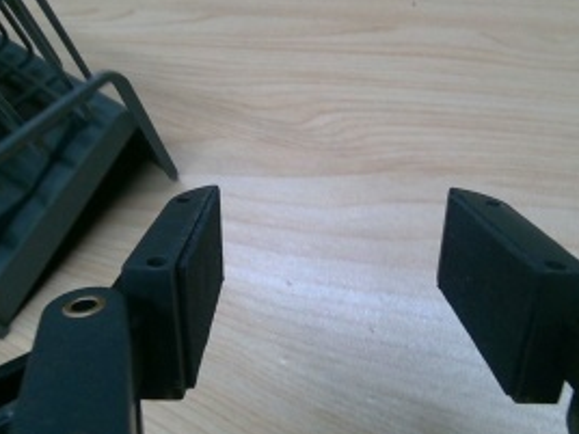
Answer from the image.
From the lens, the spot at pixel (232, 329) is about 16.3 cm away.
The distance separating the spot at pixel (232, 329) and the spot at pixel (268, 247) is roughly 3.4 cm.
The distance from the camera to the spot at pixel (485, 232) is 8.7 cm.
